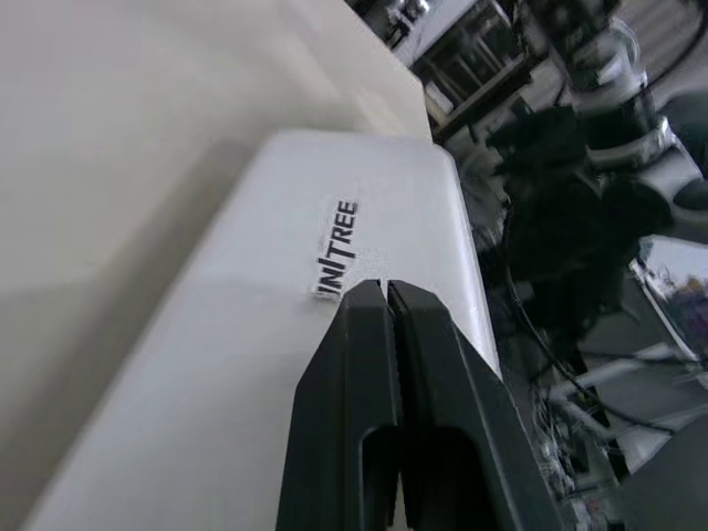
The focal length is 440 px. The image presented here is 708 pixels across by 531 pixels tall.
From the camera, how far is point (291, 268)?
129mm

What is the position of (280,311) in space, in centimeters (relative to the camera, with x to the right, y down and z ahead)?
(-1.9, 1.2, 11.7)

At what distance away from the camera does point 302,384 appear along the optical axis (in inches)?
2.64

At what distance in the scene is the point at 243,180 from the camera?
0.174 meters

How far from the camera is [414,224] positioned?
0.153 metres

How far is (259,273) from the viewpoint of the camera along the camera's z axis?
12.6 cm

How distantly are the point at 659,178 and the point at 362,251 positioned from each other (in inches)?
13.41

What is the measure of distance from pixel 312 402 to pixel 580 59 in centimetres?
33.2

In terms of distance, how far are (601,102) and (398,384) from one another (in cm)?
35.5

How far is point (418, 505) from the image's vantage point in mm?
64

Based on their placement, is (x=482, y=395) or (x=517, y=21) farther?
(x=517, y=21)

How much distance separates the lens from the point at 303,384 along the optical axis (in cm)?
6.7

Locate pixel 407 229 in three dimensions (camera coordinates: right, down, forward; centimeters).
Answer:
(1.9, -1.3, 15.1)

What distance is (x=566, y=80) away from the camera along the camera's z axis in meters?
0.315

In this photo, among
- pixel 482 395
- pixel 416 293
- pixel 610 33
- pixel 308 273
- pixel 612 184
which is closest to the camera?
pixel 482 395

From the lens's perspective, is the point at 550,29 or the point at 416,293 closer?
the point at 416,293

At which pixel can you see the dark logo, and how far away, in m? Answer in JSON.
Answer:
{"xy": [335, 245], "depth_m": 0.140}

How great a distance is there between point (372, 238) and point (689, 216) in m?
0.338
